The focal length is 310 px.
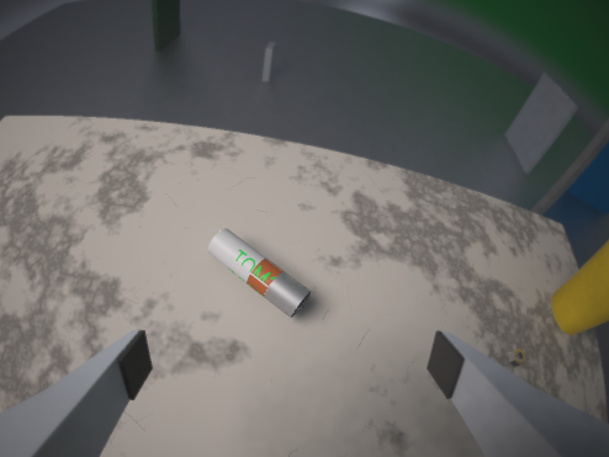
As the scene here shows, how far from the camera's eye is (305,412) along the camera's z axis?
16.0 centimetres

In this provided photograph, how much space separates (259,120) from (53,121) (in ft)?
4.441

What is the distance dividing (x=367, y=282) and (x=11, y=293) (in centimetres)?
26.9

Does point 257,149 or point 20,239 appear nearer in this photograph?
point 20,239

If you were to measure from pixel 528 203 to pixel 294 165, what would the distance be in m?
2.002

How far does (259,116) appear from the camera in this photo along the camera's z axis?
156.7cm

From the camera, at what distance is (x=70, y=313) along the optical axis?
0.161 meters

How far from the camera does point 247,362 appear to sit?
6.73 inches

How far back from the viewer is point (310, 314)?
0.197 metres

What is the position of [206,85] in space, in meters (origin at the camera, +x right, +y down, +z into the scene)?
(-0.577, -0.872, 1.691)

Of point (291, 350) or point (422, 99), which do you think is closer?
point (291, 350)

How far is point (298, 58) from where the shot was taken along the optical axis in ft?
6.985

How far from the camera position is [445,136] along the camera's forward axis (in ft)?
6.082

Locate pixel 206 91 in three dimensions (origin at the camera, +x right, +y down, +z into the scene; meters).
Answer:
(-0.560, -0.808, 1.647)

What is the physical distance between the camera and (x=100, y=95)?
4.966 ft

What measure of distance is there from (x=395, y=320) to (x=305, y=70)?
2.147 metres
